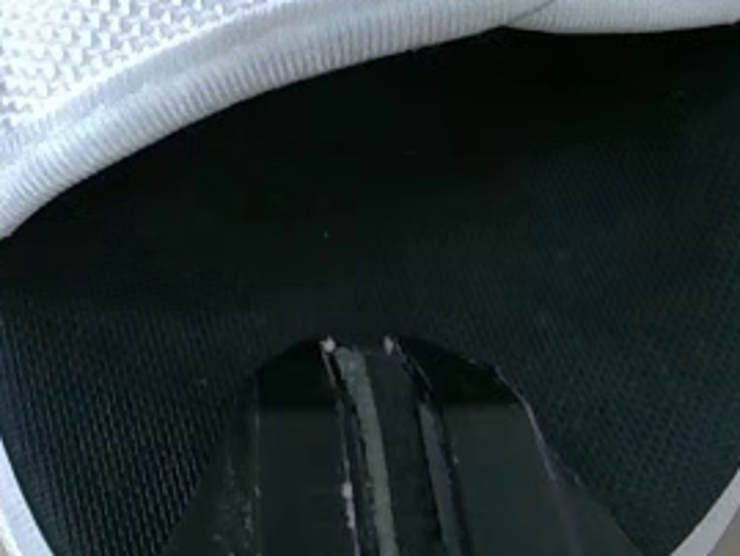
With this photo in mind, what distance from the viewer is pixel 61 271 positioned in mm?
98

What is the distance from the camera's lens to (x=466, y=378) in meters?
0.078

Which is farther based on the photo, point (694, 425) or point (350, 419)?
point (694, 425)

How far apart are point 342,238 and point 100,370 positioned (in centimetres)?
2.7

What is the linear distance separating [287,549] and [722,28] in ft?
0.303

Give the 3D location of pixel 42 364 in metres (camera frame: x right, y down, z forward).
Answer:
(-0.029, 0.008, 0.095)

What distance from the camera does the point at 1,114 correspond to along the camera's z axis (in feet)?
0.296

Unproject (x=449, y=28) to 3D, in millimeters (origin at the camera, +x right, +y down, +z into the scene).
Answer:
(7, -21, 93)

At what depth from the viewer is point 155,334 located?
0.098 metres

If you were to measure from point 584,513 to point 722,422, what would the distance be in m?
0.046

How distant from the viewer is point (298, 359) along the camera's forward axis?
79 mm

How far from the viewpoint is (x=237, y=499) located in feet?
0.224

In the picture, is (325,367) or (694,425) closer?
(325,367)

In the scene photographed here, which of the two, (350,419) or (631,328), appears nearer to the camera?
(350,419)

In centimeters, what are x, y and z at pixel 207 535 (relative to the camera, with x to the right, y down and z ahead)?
(-1.0, 1.6, 6.8)

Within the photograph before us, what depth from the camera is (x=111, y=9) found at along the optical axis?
8.8 centimetres

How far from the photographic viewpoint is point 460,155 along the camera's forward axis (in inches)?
4.53

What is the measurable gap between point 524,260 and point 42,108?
51 mm

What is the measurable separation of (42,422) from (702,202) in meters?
0.073

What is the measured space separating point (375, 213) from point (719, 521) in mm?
45

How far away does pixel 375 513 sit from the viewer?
0.212ft
